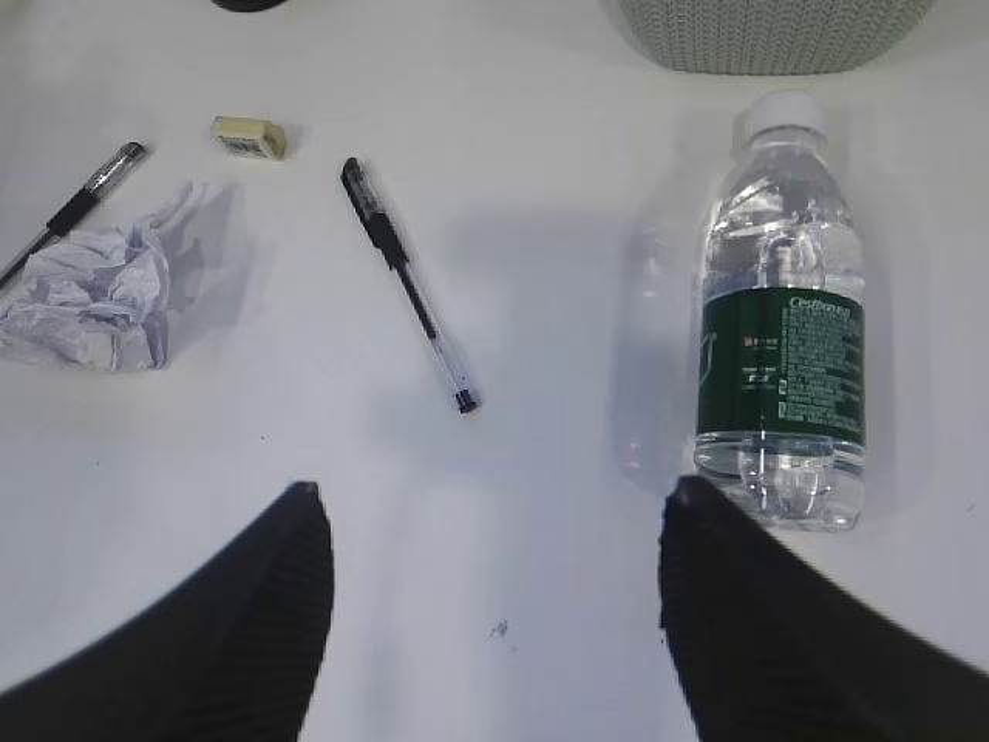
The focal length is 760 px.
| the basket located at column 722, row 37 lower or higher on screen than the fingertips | Higher |
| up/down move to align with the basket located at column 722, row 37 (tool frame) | 5.6 centimetres up |
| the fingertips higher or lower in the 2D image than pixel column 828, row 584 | Higher |
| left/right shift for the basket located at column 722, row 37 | 10.8 centimetres to the right |
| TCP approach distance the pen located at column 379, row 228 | 27.6 centimetres |
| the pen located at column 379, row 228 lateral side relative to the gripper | Left |
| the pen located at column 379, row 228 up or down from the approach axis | Down |
